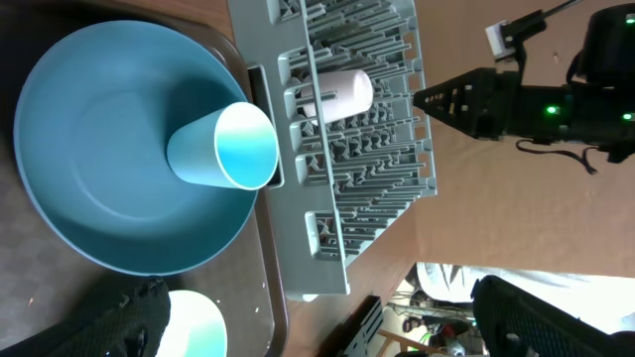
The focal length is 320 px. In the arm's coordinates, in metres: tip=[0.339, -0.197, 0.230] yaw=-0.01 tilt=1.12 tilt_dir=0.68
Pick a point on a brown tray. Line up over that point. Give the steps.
Brown tray: at (52, 279)
Where the gripper would land: (27, 254)
Error right in the picture ≈ 0.016 m
Error up in the picture ≈ -0.019 m
Picture right, in the arm's axes = (cos(yaw), sin(yaw)) = (cos(-0.01), sin(-0.01)) = (1.000, -0.010)
Picture up, in the arm's axes = (-sin(yaw), cos(yaw)) = (0.010, 1.000)
Move = error right × picture right + error up × picture up = 0.016 × (1.000, -0.010) + (-0.019) × (0.010, 1.000) = (0.016, -0.019) m
New position = tip + move = (0.339, -0.197) + (0.016, -0.019) = (0.355, -0.216) m
Length of the move = √(0.016² + (-0.019)²) = 0.025 m
Lined up to begin with (within 0.02 m)? 0.025 ≥ 0.02, so no
